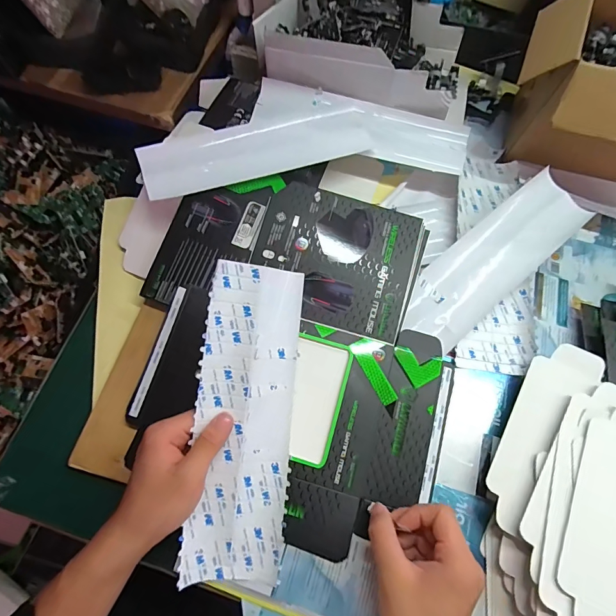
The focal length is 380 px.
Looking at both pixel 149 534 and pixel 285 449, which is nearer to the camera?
pixel 149 534

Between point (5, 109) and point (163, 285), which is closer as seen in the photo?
point (163, 285)

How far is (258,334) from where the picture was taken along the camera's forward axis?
34.8 centimetres

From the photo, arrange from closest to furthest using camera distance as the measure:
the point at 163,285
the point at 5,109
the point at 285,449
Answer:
1. the point at 285,449
2. the point at 163,285
3. the point at 5,109

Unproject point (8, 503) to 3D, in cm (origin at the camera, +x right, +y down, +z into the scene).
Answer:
(-29.6, 19.3, 37.6)

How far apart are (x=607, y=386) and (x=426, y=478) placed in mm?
206

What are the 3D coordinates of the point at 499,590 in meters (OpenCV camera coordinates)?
(0.173, 0.255, 0.344)

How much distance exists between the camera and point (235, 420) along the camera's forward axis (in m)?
0.35

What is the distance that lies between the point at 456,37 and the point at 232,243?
476 mm

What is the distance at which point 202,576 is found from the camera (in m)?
0.34

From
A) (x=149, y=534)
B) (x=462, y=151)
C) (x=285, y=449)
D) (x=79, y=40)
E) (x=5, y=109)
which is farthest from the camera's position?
(x=5, y=109)

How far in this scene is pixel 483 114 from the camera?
1.891ft

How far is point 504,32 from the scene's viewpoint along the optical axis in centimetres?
66.5

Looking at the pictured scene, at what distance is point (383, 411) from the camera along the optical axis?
1.292 ft

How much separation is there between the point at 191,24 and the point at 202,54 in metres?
0.04

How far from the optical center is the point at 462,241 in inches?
18.25

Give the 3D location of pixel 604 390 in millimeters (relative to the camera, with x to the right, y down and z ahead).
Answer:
(298, 83, 383)

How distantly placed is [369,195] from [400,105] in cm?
12.6

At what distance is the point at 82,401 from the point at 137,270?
16.7 cm

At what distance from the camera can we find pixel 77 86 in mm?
577

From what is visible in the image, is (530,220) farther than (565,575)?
Yes

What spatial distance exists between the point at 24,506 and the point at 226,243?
33.3 cm

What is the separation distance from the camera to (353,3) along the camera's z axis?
516 mm
